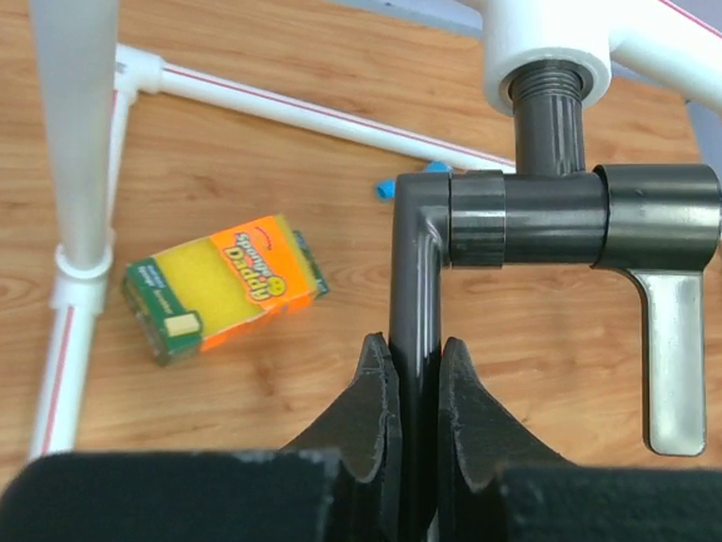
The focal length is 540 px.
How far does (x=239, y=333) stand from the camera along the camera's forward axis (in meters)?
0.461

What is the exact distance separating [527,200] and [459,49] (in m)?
0.645

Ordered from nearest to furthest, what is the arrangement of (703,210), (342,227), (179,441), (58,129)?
1. (703,210)
2. (58,129)
3. (179,441)
4. (342,227)

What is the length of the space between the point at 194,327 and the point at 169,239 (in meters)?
0.113

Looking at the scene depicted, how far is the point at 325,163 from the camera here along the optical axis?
1.873 feet

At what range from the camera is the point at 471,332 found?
58.2 cm

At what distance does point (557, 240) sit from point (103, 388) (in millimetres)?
398

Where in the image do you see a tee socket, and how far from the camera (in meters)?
[547, 34], 0.144 meters

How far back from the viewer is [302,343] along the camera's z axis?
503 millimetres

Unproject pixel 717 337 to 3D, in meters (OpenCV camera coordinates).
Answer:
(0.542, 0.101, 0.757)

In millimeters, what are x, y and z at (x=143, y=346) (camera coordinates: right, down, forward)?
(-171, 60, 451)

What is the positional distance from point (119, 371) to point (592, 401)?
0.505 m

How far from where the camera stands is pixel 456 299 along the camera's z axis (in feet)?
1.921

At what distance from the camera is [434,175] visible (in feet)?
0.458

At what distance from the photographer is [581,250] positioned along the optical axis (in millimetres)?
132

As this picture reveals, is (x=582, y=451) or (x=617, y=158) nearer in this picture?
(x=582, y=451)

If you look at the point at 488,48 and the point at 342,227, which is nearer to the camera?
the point at 488,48

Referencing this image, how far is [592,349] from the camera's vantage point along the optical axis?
64.6 cm
